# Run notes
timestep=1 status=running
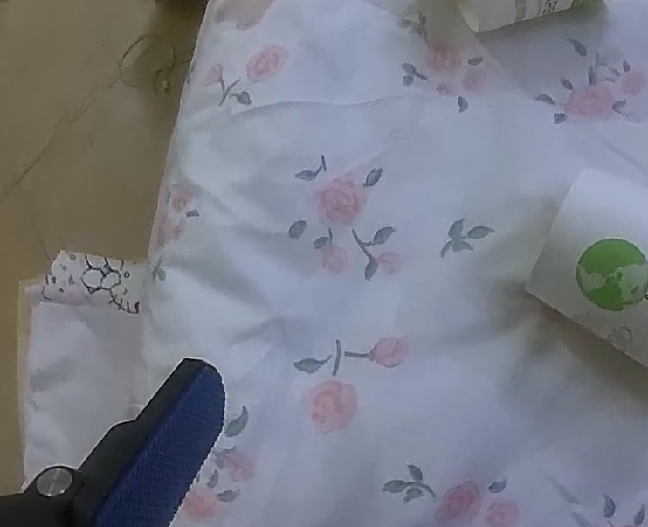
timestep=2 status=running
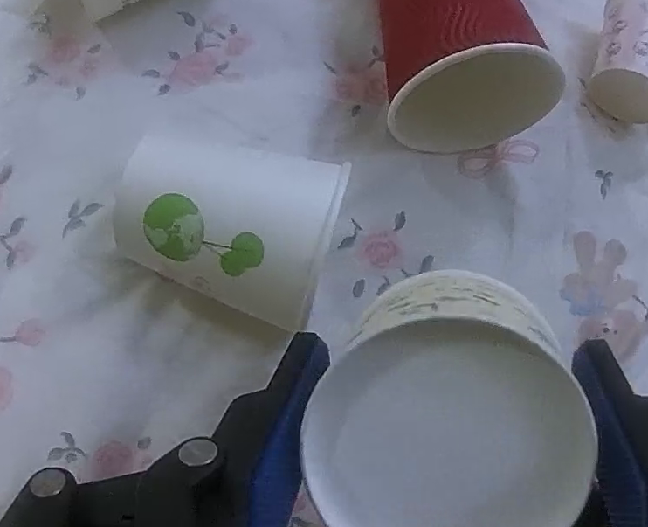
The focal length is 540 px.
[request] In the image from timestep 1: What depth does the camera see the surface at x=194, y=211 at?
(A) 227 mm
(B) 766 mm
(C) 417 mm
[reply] (A) 227 mm
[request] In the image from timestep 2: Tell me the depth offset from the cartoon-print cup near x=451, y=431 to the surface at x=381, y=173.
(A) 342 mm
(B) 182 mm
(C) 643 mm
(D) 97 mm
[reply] (B) 182 mm
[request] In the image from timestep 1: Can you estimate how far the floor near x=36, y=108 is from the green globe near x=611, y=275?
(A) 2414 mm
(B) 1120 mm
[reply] (B) 1120 mm
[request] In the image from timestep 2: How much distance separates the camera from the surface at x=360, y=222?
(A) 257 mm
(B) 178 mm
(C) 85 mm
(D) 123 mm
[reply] (A) 257 mm
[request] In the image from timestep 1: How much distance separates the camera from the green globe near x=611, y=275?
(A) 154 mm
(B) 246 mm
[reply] (A) 154 mm
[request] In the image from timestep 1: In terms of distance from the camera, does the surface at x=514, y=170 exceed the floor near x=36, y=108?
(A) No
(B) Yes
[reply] (A) No
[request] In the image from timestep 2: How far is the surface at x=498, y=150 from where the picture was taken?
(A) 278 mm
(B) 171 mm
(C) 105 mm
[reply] (A) 278 mm
